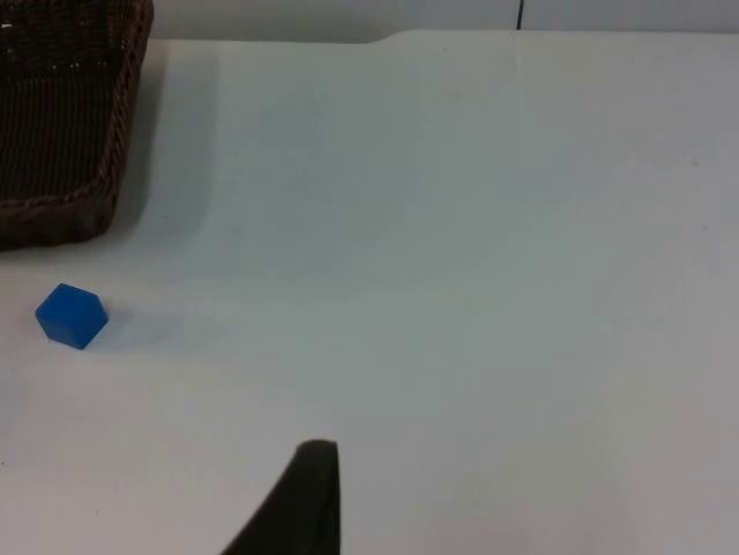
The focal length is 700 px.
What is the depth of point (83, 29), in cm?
65.9
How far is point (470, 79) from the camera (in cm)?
67.1
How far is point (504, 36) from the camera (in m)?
0.717
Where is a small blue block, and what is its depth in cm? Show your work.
Position in the image: (72, 315)
Edge pixels: (50, 294), (95, 339)
Size in the image = √((95 − 50)² + (339 − 294)²) = 64 px
True size ≈ 4.1 cm
Distance from the camera = focal length × true size ÷ size in the image = 700 × 4.1 ÷ 64 = 44.8 cm
